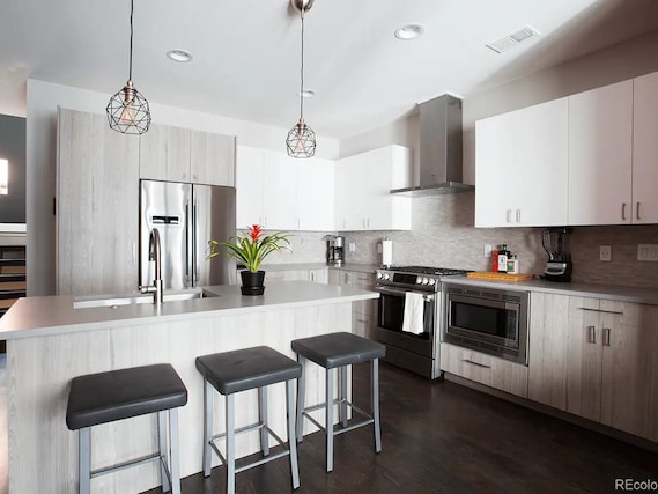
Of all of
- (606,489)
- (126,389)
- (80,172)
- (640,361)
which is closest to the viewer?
(126,389)

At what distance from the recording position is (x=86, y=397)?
1.40 metres

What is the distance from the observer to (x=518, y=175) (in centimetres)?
313

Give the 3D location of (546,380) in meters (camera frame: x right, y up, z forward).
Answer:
(1.55, -0.95, 2.72)

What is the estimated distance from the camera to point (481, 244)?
374 centimetres

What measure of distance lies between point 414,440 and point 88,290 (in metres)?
2.95

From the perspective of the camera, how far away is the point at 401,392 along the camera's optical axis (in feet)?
10.3

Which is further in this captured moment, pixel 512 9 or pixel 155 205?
pixel 155 205

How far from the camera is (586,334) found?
2529 mm

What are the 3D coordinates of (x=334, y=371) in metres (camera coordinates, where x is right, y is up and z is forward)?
(0.04, -0.86, 2.59)

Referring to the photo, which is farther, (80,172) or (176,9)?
(80,172)

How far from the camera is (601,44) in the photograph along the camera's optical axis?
284cm

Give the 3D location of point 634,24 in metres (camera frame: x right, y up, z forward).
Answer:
(2.07, 1.51, 2.59)

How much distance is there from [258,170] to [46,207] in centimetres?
218

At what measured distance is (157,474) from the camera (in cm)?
189

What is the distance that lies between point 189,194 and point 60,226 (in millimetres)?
1121

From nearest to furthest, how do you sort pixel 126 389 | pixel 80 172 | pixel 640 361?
pixel 126 389 → pixel 640 361 → pixel 80 172

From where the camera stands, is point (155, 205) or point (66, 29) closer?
point (66, 29)

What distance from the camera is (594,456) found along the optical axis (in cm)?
225

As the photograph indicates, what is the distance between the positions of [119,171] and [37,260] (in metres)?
1.19

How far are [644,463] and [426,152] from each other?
290 centimetres

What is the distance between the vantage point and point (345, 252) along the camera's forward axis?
5452 mm

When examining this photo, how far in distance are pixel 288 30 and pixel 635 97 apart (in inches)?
92.2
